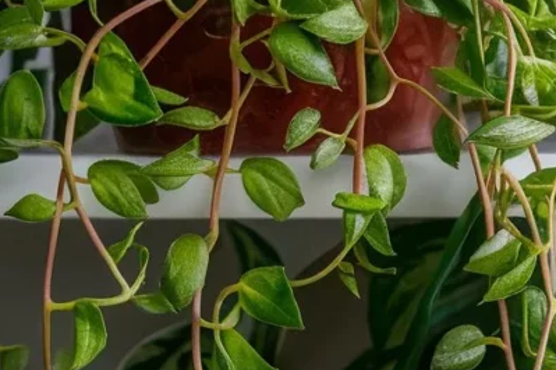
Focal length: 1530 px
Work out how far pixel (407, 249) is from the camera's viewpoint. 69.7 cm
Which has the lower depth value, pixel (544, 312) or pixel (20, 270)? Pixel (544, 312)
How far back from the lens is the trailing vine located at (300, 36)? 50.9 cm
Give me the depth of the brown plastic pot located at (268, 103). 57.4 cm
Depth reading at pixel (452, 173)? 56.6 cm
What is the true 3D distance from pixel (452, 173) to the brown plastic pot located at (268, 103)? 7.4 cm
